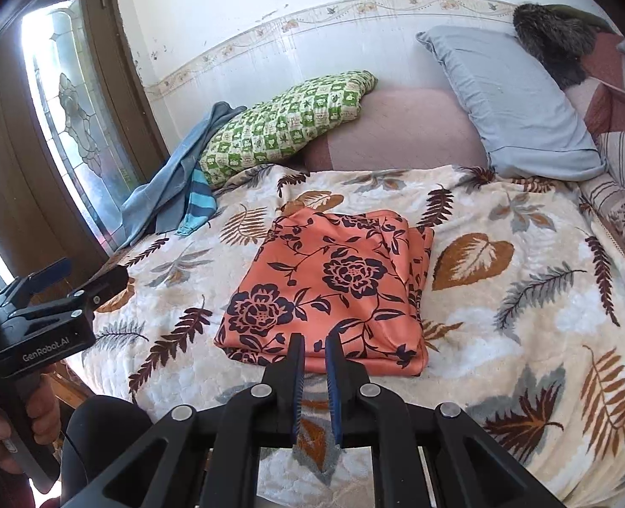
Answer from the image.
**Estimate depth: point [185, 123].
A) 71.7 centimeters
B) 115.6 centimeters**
B

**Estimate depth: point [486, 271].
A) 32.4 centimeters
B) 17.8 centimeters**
A

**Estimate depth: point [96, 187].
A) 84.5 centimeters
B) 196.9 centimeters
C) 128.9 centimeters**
A

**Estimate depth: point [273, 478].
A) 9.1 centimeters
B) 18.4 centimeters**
B

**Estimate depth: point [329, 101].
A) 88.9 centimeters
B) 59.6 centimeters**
B

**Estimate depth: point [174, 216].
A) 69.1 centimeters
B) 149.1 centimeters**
A

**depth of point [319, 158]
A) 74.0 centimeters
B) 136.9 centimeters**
A

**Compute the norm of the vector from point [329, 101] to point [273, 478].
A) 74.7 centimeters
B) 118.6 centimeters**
A

